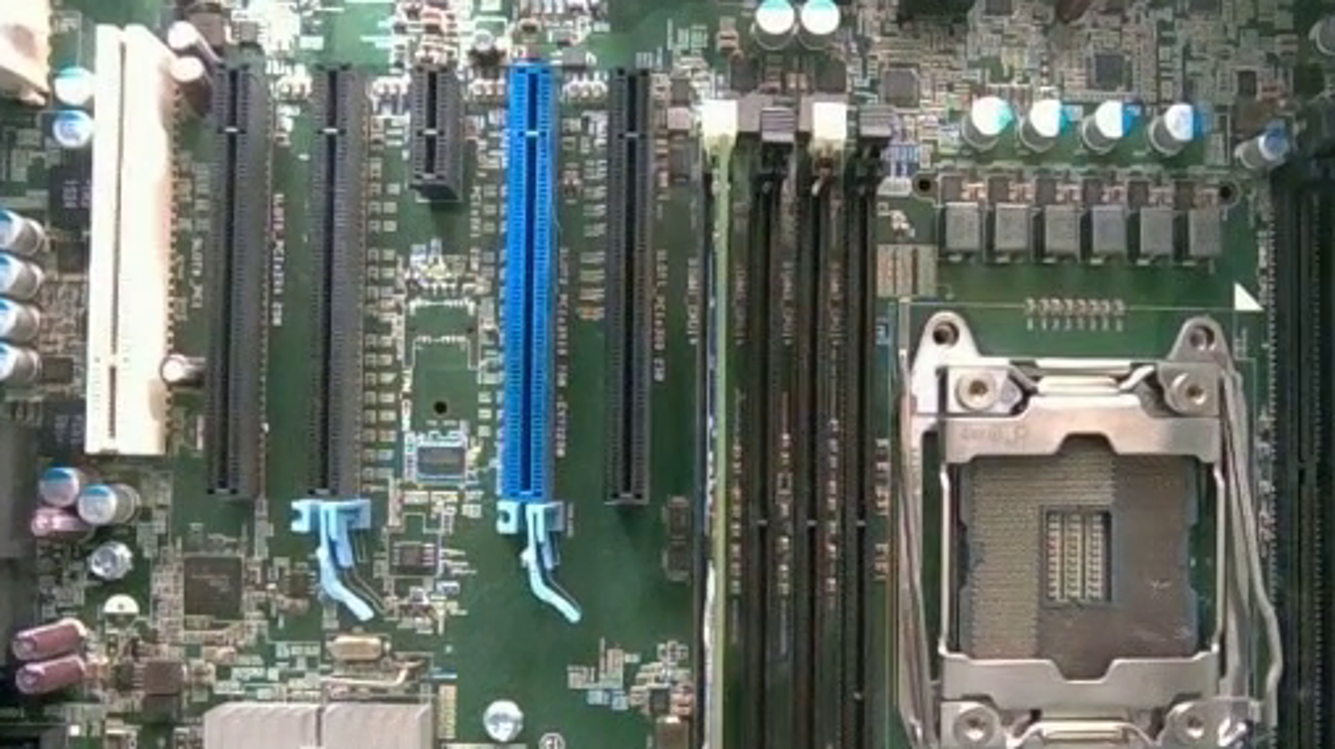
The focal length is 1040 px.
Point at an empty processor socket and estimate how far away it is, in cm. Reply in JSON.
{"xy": [1078, 534], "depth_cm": 22.3}
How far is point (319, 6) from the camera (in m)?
0.22
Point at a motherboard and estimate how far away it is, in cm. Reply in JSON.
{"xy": [395, 608], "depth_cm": 22.1}
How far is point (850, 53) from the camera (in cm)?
22.7
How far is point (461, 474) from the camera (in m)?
0.22
